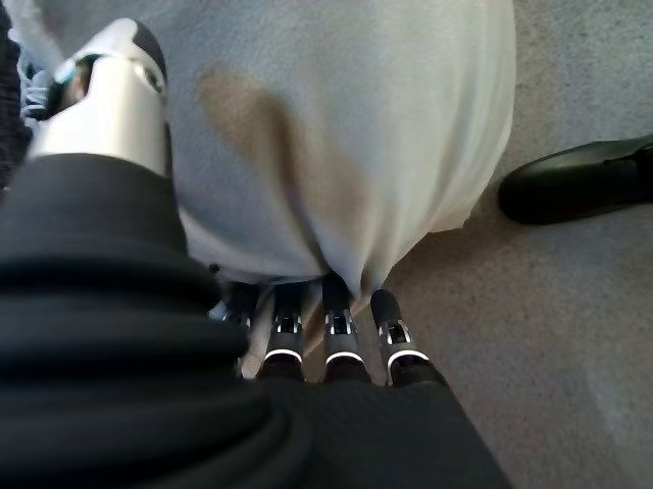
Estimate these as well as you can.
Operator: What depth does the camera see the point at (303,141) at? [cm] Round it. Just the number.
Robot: 12
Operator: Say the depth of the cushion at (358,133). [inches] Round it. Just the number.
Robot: 5
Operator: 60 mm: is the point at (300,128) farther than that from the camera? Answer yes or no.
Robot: yes
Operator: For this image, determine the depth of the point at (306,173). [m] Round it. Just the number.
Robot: 0.12
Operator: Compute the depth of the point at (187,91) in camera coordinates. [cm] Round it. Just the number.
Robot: 11
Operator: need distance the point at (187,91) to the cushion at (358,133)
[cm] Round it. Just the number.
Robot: 6
